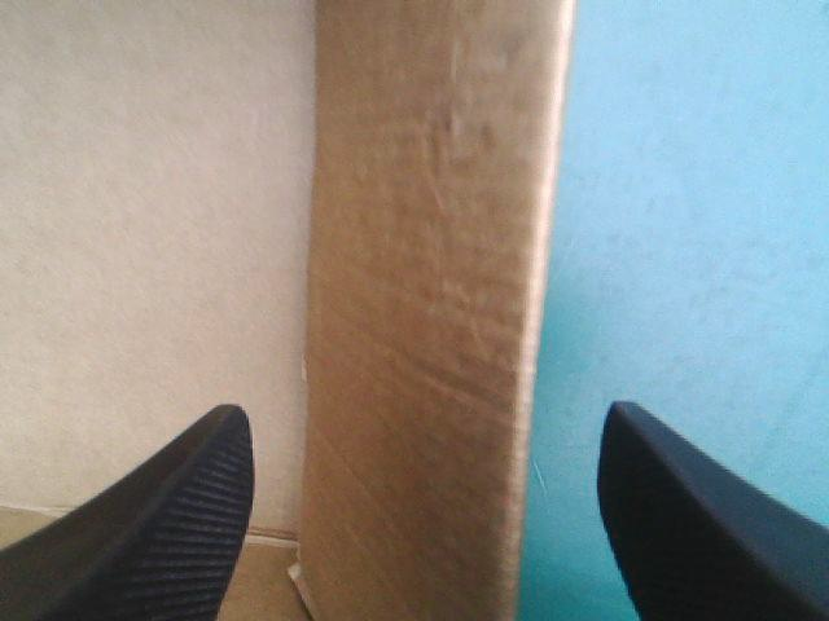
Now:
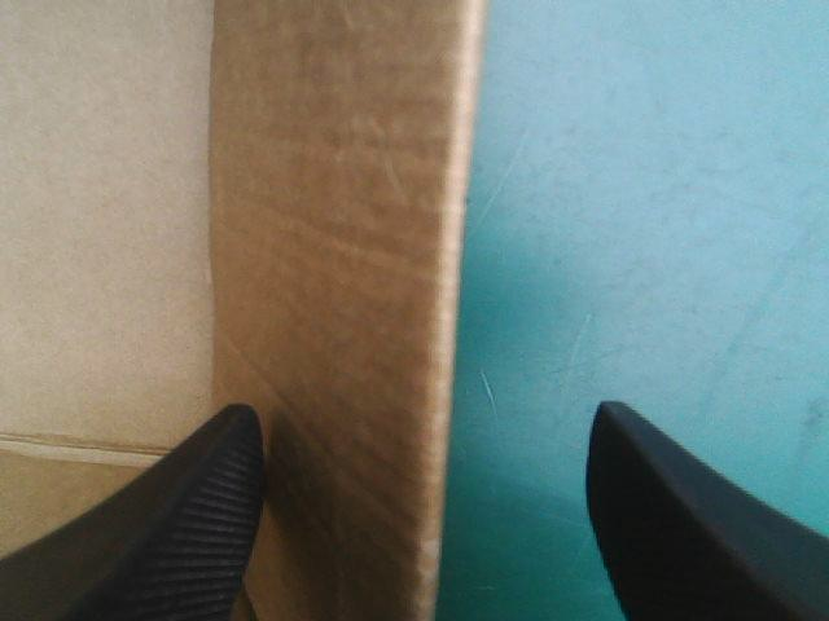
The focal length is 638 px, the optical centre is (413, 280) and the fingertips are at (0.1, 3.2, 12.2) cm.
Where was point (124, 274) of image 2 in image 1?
[216, 368]
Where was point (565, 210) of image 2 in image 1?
[610, 311]
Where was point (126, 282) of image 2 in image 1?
[217, 375]
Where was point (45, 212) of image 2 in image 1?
[150, 313]
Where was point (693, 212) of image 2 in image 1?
[729, 314]
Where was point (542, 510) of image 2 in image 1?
[591, 594]
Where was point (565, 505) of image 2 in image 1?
[613, 590]
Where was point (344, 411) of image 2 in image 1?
[434, 520]
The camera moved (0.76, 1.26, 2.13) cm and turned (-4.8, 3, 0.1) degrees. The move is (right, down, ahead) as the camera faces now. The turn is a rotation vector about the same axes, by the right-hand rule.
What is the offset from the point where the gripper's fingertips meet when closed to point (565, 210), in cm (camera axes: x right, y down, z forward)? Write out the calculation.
Match in image 1: (610, 311)
Lens distortion: small
Without the rotation = (610, 311) rotated by (4.8, -3, -0.1) degrees = (574, 257)
Disparity in y = 257 - 210 = 47 px
Pixels from centre = 257 - 280 = -23 px
Depth = (focal length × move down - pixels from centre × move ahead) / disparity = (638 × 1.26 - (-23) × 2.13) / 47 = (803.88 - (-48.99)) / 47 = 852.87 / 47 = 18.1 cm
Right of the camera = (x - centre x) × depth / focal length = (565 - 413) × 18.1 / 638 = 4.3 cm
Down from the camera = (y - centre y) × depth / focal length = (210 - 280) × 18.1 / 638 = -2.0 cm
Offset = (right, down, depth) - fingertips = (4.3, -2.0, 18.1) - (0.1, 3.2, 12.2) = (4.2, -5.2, 5.9) cm
Between the fingers? no
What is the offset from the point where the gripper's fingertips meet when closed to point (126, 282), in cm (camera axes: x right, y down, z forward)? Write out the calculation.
Match in image 1: (217, 375)
Lens distortion: small
Without the rotation = (217, 375) rotated by (4.8, -3, -0.1) degrees = (182, 322)
Disparity in x = 182 - 126 = 56 px
Pixels from centre = 182 - 413 = -231 px
Depth = (focal length × move right - pixels from centre × move ahead) / disparity = (638 × 0.76 - (-231) × 2.13) / 56 = (484.88 - (-492.03)) / 56 = 976.91 / 56 = 17.4 cm
Right of the camera = (x - centre x) × depth / focal length = (126 - 413) × 17.4 / 638 = -7.8 cm
Down from the camera = (y - centre y) × depth / focal length = (282 - 280) × 17.4 / 638 = 0.1 cm
Offset = (right, down, depth) - fingertips = (-7.8, 0.1, 17.4) - (0.1, 3.2, 12.2) = (-7.9, -3.1, 5.2) cm
Between the fingers? no
